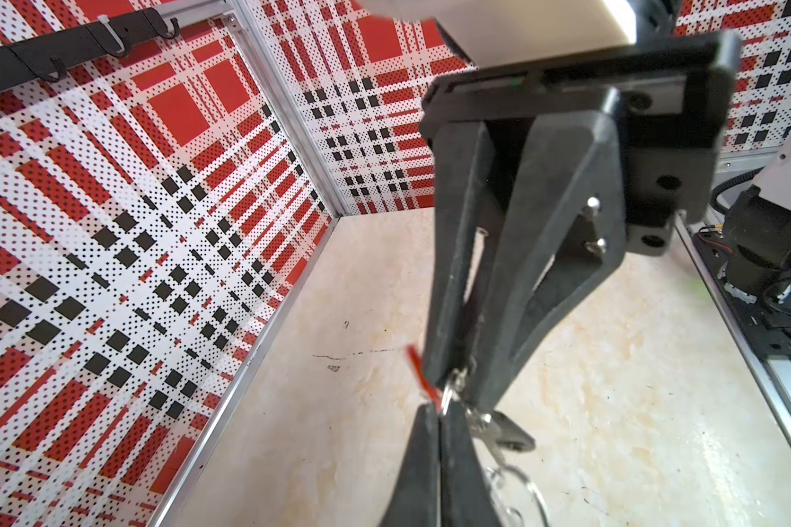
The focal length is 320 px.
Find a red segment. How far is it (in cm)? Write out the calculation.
Pixel: (175, 108)
Opposite edges: (164, 123), (195, 104)
Size in the image = √((195 - 164)² + (123 - 104)²) = 36 px
Real size ≈ 5.5 cm
Distance from the camera = focal length · real size / size in the image = 320 · 5.5 / 36 = 48.9 cm
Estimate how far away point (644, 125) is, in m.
0.10
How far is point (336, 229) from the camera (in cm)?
78.2
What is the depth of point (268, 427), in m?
0.47
